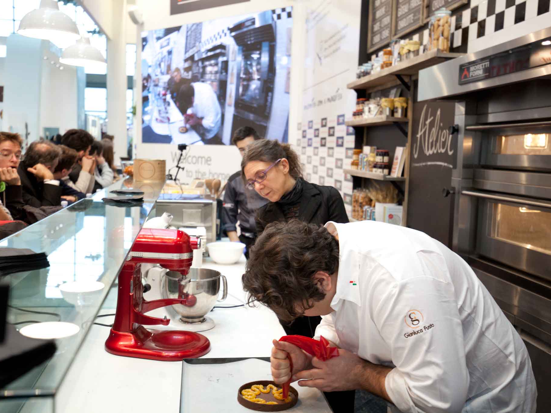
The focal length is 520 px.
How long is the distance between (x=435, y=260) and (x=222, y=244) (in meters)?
1.98

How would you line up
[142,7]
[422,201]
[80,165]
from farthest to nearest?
1. [142,7]
2. [80,165]
3. [422,201]

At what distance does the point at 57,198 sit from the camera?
4369 mm

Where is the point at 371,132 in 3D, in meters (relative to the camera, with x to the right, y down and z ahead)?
(0.97, -0.75, 5.25)

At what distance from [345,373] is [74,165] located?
4646 mm

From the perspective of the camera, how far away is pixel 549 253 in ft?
7.79

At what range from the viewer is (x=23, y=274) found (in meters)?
1.22

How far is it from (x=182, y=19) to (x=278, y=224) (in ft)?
27.0

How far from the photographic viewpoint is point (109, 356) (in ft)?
5.80

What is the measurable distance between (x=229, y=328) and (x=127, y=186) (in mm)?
1932

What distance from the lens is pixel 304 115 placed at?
7.51m

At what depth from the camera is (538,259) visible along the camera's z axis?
2.44m

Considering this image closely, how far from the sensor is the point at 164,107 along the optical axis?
30.0ft

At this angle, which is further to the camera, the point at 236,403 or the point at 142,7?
the point at 142,7

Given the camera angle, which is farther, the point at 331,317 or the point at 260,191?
the point at 260,191

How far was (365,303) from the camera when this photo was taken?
4.64ft

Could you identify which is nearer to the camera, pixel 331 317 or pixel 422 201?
pixel 331 317

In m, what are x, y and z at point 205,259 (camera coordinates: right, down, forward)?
(-0.46, 0.35, 3.37)

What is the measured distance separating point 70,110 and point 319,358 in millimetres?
12724

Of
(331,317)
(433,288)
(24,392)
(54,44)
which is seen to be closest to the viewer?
(24,392)

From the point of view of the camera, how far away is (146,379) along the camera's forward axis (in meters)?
1.60

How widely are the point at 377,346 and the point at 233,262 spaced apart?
1.83 m

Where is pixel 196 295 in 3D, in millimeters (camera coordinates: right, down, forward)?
(-310, 352, 2025)
